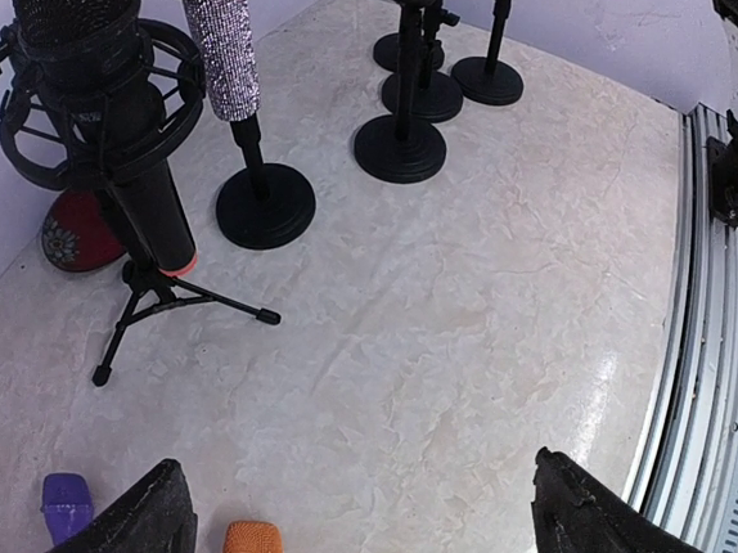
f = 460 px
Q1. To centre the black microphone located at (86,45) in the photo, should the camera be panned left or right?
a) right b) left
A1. b)

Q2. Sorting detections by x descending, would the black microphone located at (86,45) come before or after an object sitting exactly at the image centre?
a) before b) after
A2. b)

